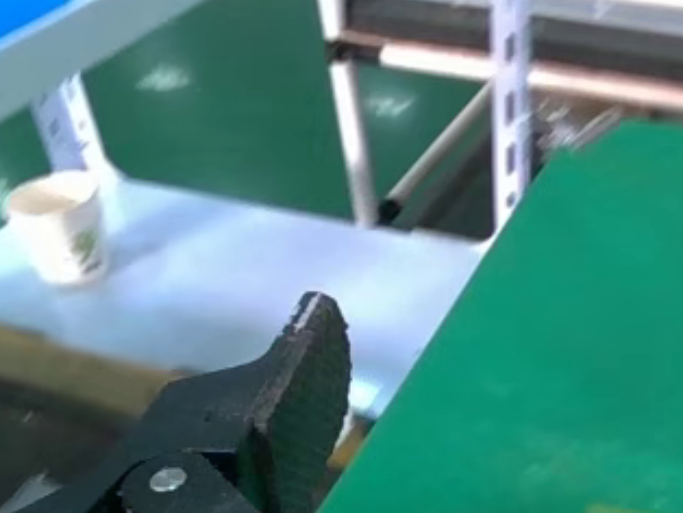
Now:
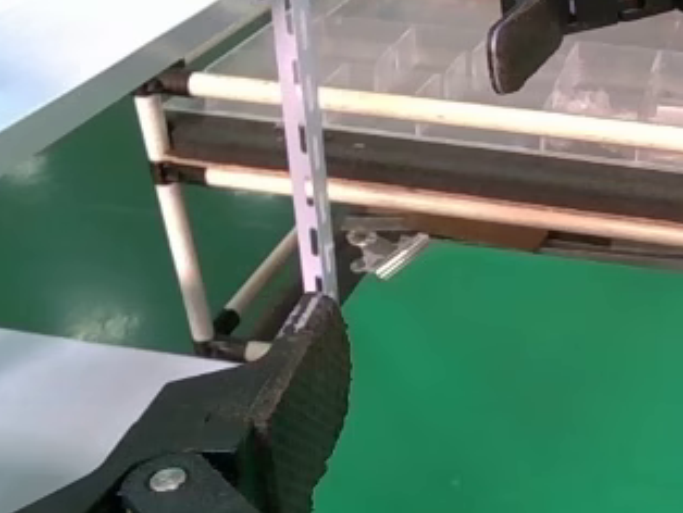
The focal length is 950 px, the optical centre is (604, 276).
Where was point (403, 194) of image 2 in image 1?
[584, 76]
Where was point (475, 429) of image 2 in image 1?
out of view
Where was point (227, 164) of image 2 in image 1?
[404, 40]
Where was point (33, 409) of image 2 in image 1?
[225, 268]
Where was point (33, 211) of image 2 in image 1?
[193, 109]
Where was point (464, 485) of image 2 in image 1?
[678, 355]
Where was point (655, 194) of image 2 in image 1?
out of view
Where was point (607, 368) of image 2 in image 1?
out of view
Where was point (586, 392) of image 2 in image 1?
out of view
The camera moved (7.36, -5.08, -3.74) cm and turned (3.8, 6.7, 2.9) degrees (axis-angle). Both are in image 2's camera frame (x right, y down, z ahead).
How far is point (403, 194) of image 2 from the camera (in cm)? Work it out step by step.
Match in image 1: (584, 76)
Lens distortion: small
Corrected for the turn = (584, 76) rotated by (-3.8, -6.7, -2.9) degrees = (464, 143)
Parallax in x = 464 - 403 = 61 px
Pixels from centre = 464 - 604 = -140 px
Depth = (focal length * move right - pixels from centre * move ahead) / parallax = (950 * 7.36 - (-140) * (-3.74)) / 61 = (6992 - 523.6) / 61 = 6468.4 / 61 = 106.0 cm
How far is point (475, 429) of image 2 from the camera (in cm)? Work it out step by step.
Match in image 1: out of view, so can't triangulate
Estimated depth ~ 67.6 cm
